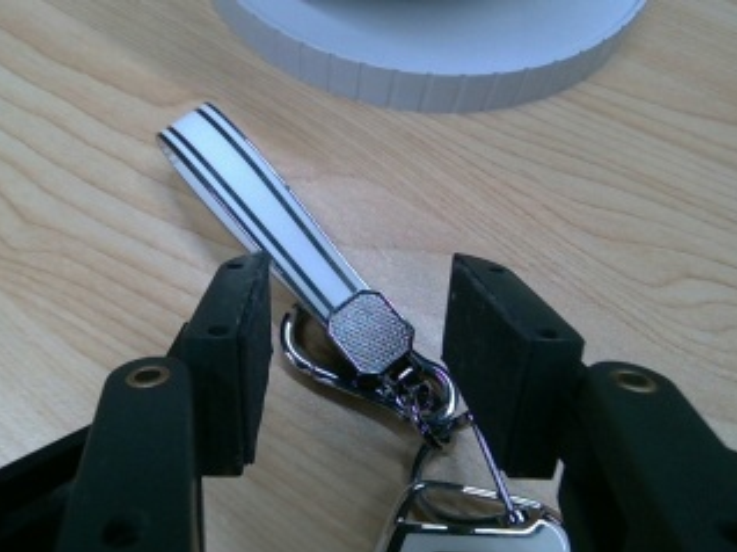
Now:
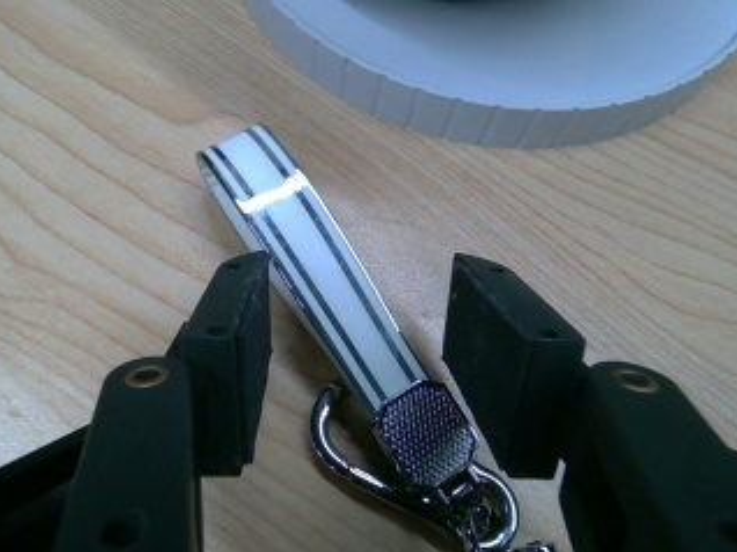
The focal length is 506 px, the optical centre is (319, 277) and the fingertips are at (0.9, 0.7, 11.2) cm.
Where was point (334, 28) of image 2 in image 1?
[291, 20]
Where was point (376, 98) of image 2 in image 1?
[329, 75]
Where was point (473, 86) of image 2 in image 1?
[407, 59]
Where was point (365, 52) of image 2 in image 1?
[317, 37]
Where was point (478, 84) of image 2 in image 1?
[409, 57]
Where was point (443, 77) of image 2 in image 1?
[383, 53]
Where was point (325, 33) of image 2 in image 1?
[283, 24]
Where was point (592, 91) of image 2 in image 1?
[509, 59]
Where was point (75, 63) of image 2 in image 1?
[71, 62]
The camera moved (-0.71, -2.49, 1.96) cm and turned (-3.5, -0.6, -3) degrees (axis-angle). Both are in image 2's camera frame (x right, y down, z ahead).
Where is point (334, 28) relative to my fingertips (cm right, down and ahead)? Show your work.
In image 1: (291, 20)
Lens distortion: small
Corrected for the turn = (291, 20) rotated by (3.5, 0.6, 3) degrees = (310, -21)
Shift in y = -21 - 28 = -49 px
Pixels from centre = -21 - 277 = -298 px
Depth = (focal length · move down - pixels from centre · move ahead) / shift = (506 · (-2.49) - (-298) · 1.96) / (-49) = (-1259.94 - (-584.08)) / (-49) = -675.86 / (-49) = 13.8 cm
Right of the camera = (x - centre x) · depth / focal length = (334 - 319) · 13.8 / 506 = 0.4 cm
Down from the camera = (y - centre y) · depth / focal length = (28 - 277) · 13.8 / 506 = -6.8 cm
Offset = (right, down, depth) - fingertips = (0.4, -6.8, 13.8) - (0.9, 0.7, 11.2) = (-0.5, -7.5, 2.6) cm
Between the fingers? no
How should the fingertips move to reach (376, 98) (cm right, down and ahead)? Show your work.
In image 1: (329, 75)
Lens distortion: small
Corrected for the turn = (329, 75) rotated by (3.5, 0.6, 3) degrees = (346, 39)
Shift in y = 39 - 98 = -59 px
Pixels from centre = 39 - 277 = -238 px
Depth = (focal length · move down - pixels from centre · move ahead) / shift = (506 · (-2.49) - (-238) · 1.96) / (-59) = (-1259.94 - (-466.48)) / (-59) = -793.46 / (-59) = 13.4 cm
Right of the camera = (x - centre x) · depth / focal length = (376 - 319) · 13.4 / 506 = 1.5 cm
Down from the camera = (y - centre y) · depth / focal length = (98 - 277) · 13.4 / 506 = -4.7 cm
Offset = (right, down, depth) - fingertips = (1.5, -4.7, 13.4) - (0.9, 0.7, 11.2) = (0.6, -5.4, 2.2) cm
Between the fingers? no
